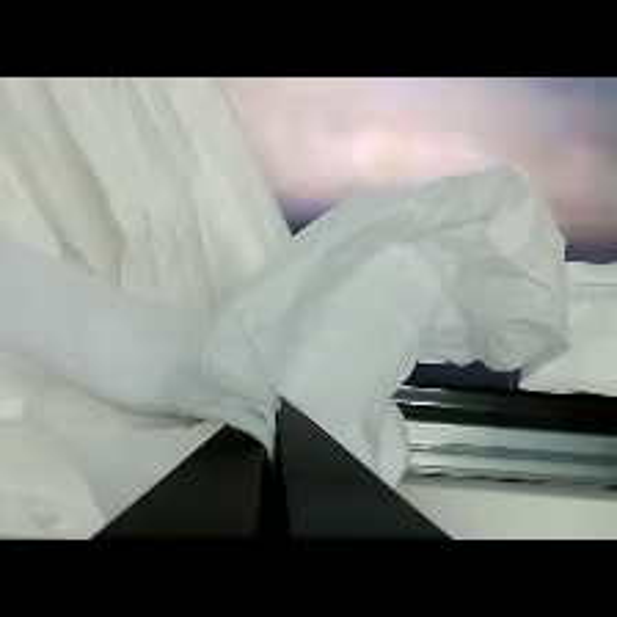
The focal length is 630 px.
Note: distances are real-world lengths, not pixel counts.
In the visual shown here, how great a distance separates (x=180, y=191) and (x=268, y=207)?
0.051 metres

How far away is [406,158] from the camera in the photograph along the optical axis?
1.230 feet

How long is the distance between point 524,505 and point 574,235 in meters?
0.182

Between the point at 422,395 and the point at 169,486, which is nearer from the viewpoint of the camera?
the point at 169,486

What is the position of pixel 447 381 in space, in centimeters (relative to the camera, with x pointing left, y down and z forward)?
(-11.8, 2.6, 41.3)

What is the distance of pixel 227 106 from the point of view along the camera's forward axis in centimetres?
35.3

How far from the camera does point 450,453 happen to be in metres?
0.426

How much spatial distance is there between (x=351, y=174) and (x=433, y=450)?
19.0cm

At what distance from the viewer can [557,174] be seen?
377 millimetres

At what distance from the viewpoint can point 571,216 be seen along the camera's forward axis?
1.254ft

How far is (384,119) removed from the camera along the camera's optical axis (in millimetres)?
369

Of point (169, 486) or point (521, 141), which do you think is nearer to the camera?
point (169, 486)

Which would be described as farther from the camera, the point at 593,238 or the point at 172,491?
the point at 593,238

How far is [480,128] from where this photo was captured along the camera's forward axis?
0.370 meters

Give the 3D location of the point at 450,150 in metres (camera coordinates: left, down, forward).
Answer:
(-0.108, -0.113, 0.373)

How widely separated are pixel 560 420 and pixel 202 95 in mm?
306

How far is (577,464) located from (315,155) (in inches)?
10.63

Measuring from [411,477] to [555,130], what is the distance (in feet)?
0.767

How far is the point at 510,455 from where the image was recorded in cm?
42.7

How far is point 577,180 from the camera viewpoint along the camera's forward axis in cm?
37.7

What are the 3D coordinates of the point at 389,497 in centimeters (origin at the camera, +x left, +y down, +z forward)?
(-3.0, 3.8, 15.5)
